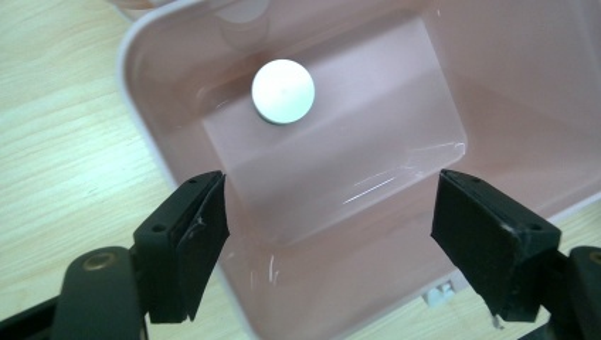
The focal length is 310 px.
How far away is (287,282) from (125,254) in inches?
5.88

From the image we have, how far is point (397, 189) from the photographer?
0.27m

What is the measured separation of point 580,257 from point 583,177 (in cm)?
14.6

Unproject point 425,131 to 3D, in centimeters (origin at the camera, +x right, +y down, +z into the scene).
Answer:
(11.0, -3.4, 26.9)

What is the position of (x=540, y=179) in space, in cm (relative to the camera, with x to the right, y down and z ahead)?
(14.9, 0.6, 18.9)

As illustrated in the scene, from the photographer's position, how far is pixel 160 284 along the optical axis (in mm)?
67

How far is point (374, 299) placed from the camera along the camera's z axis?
0.486 feet

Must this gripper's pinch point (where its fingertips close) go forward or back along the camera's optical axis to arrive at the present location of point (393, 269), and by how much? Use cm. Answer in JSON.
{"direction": "forward", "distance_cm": 5.1}

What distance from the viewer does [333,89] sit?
25.4 cm

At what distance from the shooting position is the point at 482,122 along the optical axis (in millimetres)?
252

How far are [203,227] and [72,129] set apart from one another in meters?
0.21

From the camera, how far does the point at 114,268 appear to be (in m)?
0.06

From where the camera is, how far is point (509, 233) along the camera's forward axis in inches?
2.67

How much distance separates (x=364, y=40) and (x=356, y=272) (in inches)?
7.25

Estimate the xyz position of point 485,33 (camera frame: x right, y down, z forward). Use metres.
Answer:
(0.131, -0.097, 0.216)

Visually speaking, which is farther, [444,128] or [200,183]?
[444,128]

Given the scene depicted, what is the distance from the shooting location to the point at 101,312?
1.99 inches

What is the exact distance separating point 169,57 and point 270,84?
62mm

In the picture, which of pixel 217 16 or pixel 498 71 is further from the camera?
pixel 498 71

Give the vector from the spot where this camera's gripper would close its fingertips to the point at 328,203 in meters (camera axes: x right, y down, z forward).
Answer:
(0.014, 0.021, 0.150)

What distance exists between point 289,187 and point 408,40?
16.0 centimetres

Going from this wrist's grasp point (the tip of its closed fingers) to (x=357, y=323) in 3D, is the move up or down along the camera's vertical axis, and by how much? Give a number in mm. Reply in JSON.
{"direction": "down", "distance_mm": 62}

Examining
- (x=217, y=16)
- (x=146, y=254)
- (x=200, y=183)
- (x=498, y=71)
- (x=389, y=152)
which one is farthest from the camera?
(x=389, y=152)

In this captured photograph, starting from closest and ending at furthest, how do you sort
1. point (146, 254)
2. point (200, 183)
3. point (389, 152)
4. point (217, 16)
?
point (146, 254) < point (200, 183) < point (217, 16) < point (389, 152)

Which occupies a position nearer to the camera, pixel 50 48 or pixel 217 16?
pixel 217 16

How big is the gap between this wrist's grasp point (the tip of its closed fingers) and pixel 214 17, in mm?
97

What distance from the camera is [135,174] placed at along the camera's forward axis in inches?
9.38
